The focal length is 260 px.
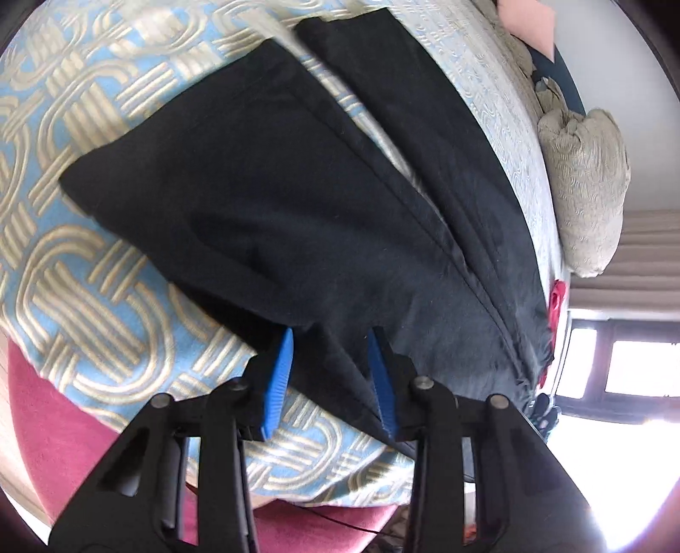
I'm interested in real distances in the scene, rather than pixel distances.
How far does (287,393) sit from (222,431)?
0.065 m

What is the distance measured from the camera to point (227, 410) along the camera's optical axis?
62 mm

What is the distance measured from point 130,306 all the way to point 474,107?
39.5 centimetres

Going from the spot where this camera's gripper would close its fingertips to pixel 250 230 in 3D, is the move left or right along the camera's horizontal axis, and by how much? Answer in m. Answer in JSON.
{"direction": "left", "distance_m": 0.036}

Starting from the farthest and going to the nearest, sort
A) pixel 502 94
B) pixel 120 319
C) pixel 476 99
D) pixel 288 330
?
pixel 502 94, pixel 476 99, pixel 288 330, pixel 120 319

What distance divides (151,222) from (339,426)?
14.4cm

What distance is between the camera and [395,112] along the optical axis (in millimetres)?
155

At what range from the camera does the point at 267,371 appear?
3.27 inches

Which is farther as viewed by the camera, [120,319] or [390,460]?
[390,460]

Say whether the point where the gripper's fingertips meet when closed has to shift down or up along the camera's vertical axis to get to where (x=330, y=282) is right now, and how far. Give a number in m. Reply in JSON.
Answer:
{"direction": "up", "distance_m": 0.029}

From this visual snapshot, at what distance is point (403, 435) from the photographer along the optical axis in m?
0.063

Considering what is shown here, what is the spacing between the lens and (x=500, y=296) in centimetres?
23.0

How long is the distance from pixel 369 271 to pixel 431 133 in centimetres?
12.9

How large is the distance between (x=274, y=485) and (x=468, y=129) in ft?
1.112

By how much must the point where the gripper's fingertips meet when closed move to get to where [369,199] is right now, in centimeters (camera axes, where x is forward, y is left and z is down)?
(1.2, -2.2, -7.5)

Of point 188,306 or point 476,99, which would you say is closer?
point 188,306

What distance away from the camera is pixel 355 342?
139 millimetres

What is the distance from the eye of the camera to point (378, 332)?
11.3 cm

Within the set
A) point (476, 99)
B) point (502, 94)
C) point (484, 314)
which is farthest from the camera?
point (502, 94)

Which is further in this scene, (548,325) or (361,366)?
(548,325)

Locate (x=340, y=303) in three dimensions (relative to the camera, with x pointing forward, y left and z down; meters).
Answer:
(0.136, -0.005, 0.017)

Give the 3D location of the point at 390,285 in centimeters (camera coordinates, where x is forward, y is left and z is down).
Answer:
(15.0, -3.5, 0.8)

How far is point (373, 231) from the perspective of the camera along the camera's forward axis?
0.474 feet

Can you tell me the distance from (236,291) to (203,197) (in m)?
0.044

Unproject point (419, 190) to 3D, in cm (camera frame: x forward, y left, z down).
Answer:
(17.2, -6.4, -5.7)

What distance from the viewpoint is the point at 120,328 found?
7.8 cm

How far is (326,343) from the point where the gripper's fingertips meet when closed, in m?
0.004
